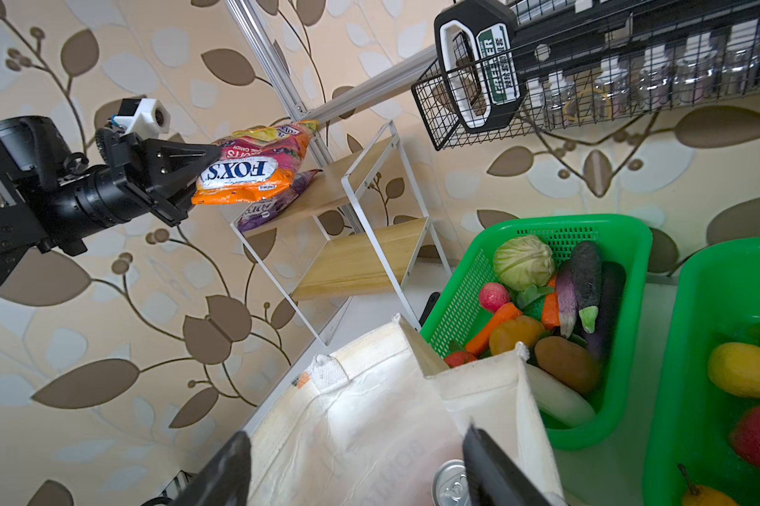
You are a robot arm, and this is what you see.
Is the separation between the red soda can at pixel x=450, y=485 and the tool tip below 40 centimeters?
yes
